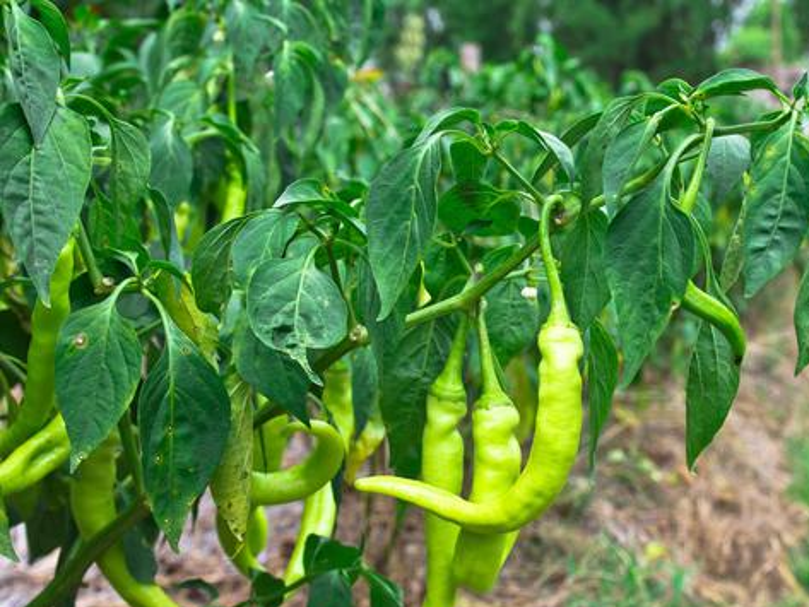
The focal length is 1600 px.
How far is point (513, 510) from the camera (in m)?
0.740
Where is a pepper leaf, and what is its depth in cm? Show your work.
Pixel: (180, 430)
Opposite edges: (175, 548), (185, 335)
Size in the image = sqrt((185 - 175)^2 + (548 - 335)^2) = 213 px
Real size: about 10.1 cm
Distance = focal length * real size / size in the image = 1600 * 10.1 / 213 = 75.9 cm
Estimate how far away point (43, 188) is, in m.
0.737
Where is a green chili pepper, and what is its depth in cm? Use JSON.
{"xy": [436, 529], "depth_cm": 79.0}
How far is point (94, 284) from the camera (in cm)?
79.1
